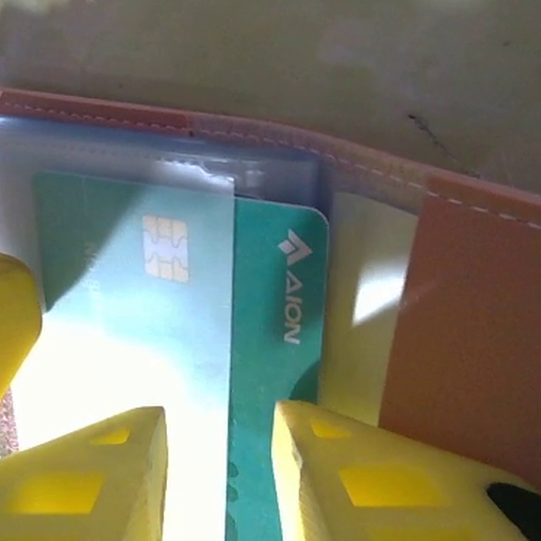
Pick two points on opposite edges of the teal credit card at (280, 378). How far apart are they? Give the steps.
Actual size ≈ 1.4 cm
Opposite edges: (232, 377), (316, 380)
Size in pixels = √((316 - 232)² + (380 - 377)²) = 84 px
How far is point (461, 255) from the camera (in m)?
0.066
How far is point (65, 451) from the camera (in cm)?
7.4
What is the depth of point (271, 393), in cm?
9.3
